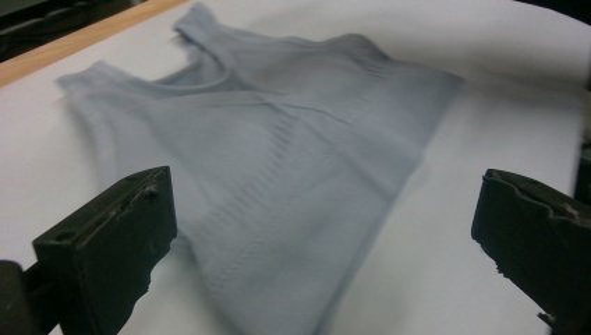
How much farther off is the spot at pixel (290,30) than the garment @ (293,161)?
180 mm more distance.
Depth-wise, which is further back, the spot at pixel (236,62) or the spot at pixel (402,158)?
I think the spot at pixel (236,62).
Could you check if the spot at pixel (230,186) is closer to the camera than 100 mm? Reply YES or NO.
NO
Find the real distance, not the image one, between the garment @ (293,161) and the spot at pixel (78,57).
About 318 mm apart.
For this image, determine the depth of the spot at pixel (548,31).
Its depth is about 383 mm.
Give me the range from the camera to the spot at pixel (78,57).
355 mm from the camera.
